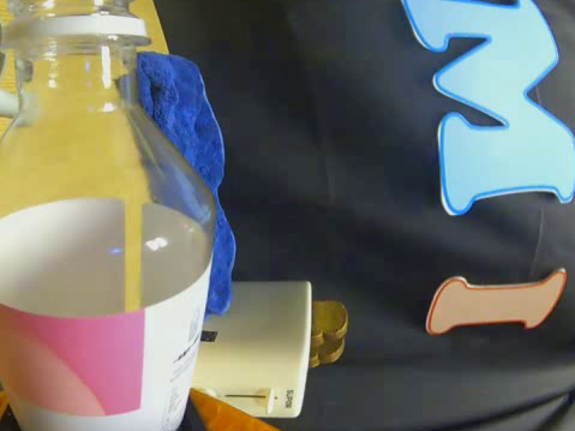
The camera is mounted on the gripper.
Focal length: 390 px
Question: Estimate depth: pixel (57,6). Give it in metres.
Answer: The depth is 0.055 m.

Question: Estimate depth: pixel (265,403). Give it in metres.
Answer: The depth is 0.361 m.

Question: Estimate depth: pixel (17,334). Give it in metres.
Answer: The depth is 0.060 m.

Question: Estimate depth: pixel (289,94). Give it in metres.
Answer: The depth is 0.474 m.

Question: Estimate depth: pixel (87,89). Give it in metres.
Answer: The depth is 0.065 m.

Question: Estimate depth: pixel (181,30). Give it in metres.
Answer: The depth is 0.443 m.

